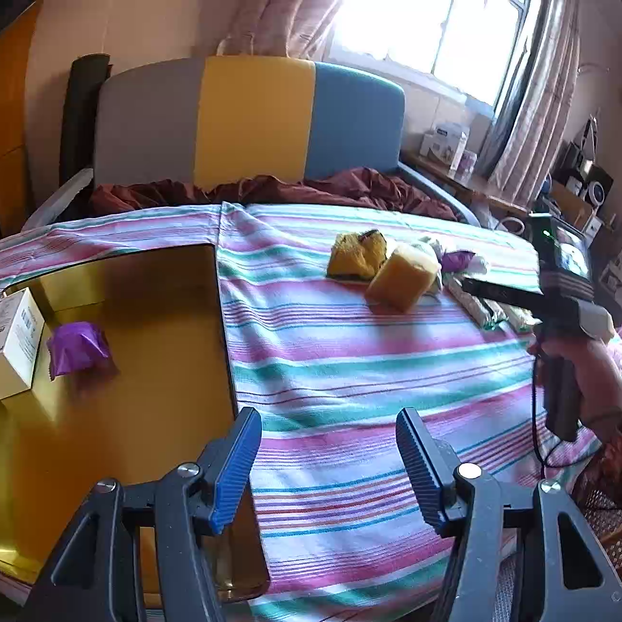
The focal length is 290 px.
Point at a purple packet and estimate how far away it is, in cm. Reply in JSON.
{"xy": [77, 346], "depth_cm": 17.8}
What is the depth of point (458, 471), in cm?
7.4
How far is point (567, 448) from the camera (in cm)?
22.9
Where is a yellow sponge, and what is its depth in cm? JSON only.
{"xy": [405, 277], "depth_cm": 29.8}
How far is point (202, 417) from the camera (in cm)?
19.6
